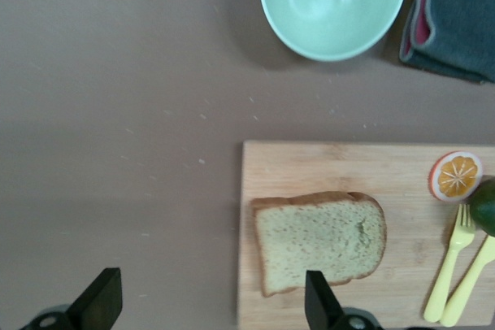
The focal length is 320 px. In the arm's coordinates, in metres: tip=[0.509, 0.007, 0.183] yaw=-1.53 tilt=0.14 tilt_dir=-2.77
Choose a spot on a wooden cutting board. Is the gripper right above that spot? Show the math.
Wooden cutting board: at (387, 171)
Spot straight below the gripper: (217, 176)
Offset right in the image ≈ 0.184 m
Offset up in the image ≈ 0.004 m
Image right, in the arm's axes = (cos(yaw), sin(yaw)) = (cos(-1.53), sin(-1.53)) = (0.041, -0.999)
Image up, in the arm's axes = (-sin(yaw), cos(yaw)) = (0.999, 0.041)
Move = offset right * image right + offset up * image up = 0.184 * (0.041, -0.999) + 0.004 * (0.999, 0.041) = (0.012, -0.184) m
Goal = tip + move = (0.509, 0.007) + (0.012, -0.184) = (0.521, -0.177) m
Length of the move = sqrt(0.012^2 + (-0.184)^2) = 0.184 m
Lined up (within 0.02 m)? 0.184 >= 0.02, so no
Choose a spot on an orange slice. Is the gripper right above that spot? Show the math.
Orange slice: at (456, 174)
Spot straight below the gripper: (217, 176)
Offset right in the image ≈ 0.259 m
Offset up in the image ≈ 0.001 m
Image right, in the arm's axes = (cos(yaw), sin(yaw)) = (cos(-1.53), sin(-1.53)) = (0.041, -0.999)
Image up, in the arm's axes = (-sin(yaw), cos(yaw)) = (0.999, 0.041)
Move = offset right * image right + offset up * image up = 0.259 * (0.041, -0.999) + 0.001 * (0.999, 0.041) = (0.012, -0.259) m
Goal = tip + move = (0.509, 0.007) + (0.012, -0.259) = (0.521, -0.252) m
Length of the move = sqrt(0.012^2 + (-0.259)^2) = 0.259 m
Lined up (within 0.02 m)? 0.259 >= 0.02, so no
